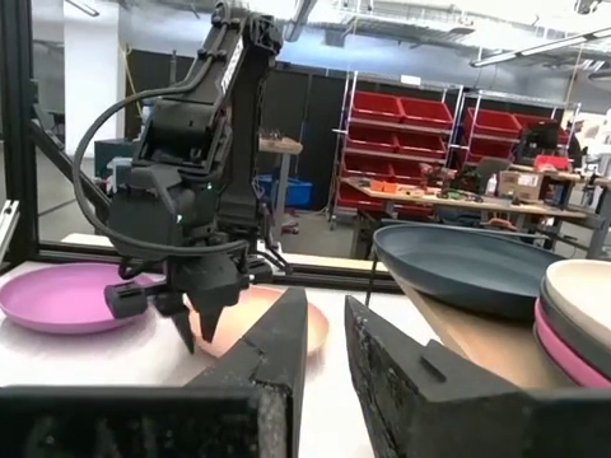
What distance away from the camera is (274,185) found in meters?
3.29

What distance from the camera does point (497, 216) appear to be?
10.825 feet

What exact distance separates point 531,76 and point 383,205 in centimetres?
309.6

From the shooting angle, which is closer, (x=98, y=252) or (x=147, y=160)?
(x=147, y=160)

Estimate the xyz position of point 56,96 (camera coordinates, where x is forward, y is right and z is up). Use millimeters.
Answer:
(4522, -2878, 1539)

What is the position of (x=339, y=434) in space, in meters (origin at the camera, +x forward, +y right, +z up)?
(0.381, 0.031, -0.191)

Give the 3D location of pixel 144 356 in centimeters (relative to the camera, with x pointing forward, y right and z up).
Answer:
(44.4, -18.0, -14.3)

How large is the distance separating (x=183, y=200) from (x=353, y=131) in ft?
11.93

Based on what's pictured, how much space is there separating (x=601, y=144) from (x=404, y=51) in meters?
2.44

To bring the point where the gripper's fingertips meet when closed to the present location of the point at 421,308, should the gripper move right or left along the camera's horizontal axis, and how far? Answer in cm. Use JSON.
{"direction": "right", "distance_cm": 8.9}

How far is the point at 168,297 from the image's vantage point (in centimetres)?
40.1

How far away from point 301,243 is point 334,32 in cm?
273.0

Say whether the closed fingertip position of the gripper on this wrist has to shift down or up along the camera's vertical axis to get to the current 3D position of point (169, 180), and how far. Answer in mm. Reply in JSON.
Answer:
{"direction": "up", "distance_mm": 61}

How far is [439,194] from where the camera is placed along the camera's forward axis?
328.0cm

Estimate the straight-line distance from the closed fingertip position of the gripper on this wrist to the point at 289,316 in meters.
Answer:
0.03

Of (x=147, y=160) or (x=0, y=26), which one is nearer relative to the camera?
(x=147, y=160)

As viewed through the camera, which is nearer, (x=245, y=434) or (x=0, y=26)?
(x=245, y=434)

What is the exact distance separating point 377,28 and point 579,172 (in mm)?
2672

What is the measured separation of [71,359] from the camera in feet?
1.37

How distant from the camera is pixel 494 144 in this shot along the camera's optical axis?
399.6cm

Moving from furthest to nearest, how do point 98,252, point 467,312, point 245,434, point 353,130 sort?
1. point 353,130
2. point 98,252
3. point 467,312
4. point 245,434

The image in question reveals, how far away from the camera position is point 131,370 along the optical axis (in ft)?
1.37

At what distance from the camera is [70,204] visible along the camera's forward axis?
3428 mm

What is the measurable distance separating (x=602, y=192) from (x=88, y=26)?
521.6 cm

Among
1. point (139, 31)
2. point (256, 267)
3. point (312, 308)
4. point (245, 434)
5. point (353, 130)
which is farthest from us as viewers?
point (139, 31)

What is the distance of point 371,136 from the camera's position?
3.86 meters

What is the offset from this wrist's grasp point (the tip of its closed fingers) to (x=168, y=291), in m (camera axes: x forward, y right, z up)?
(0.293, -0.141, -0.045)
